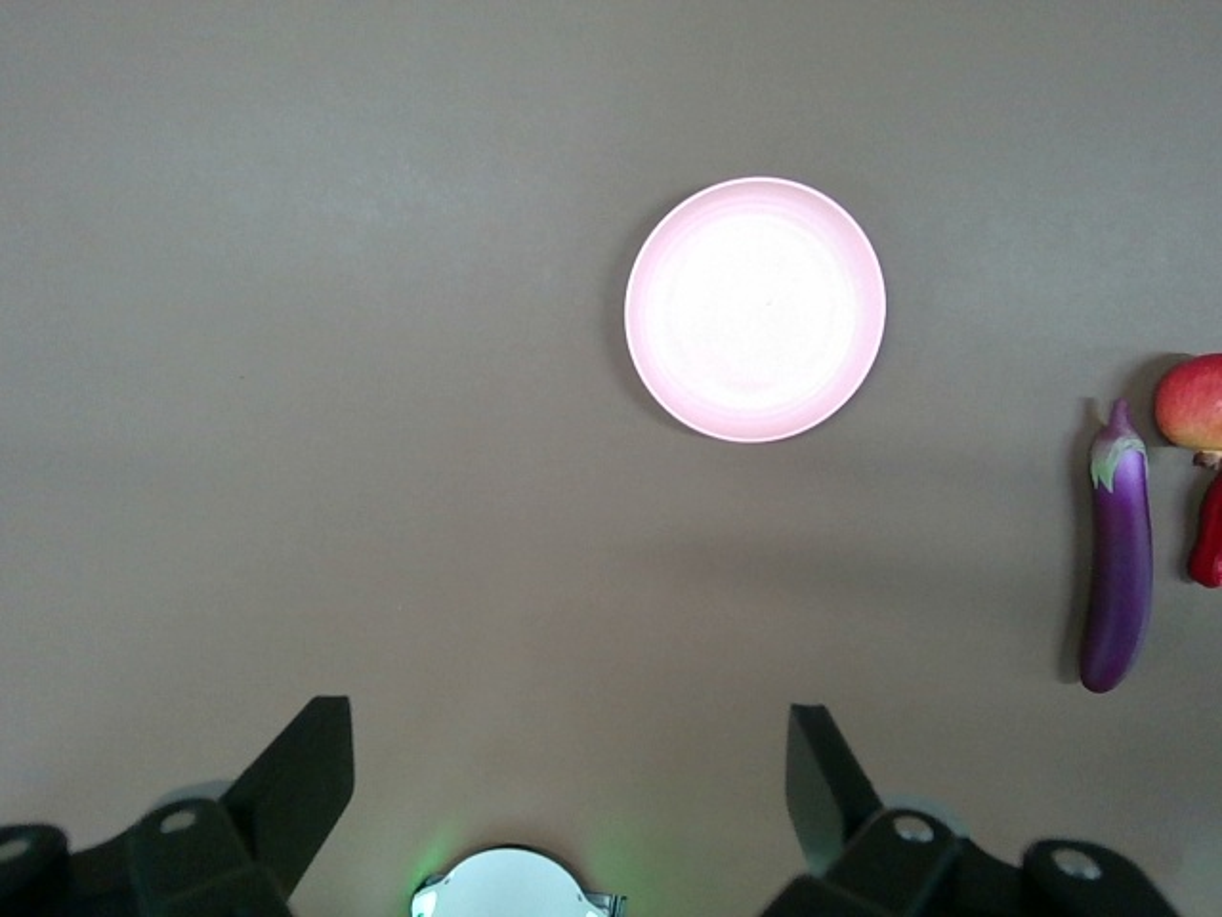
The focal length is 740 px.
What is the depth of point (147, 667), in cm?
66.5
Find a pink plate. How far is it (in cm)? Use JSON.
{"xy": [757, 297], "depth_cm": 57.3}
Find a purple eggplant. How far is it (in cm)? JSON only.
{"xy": [1121, 568], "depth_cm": 59.6}
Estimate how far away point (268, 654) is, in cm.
66.1
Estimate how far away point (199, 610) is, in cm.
65.3
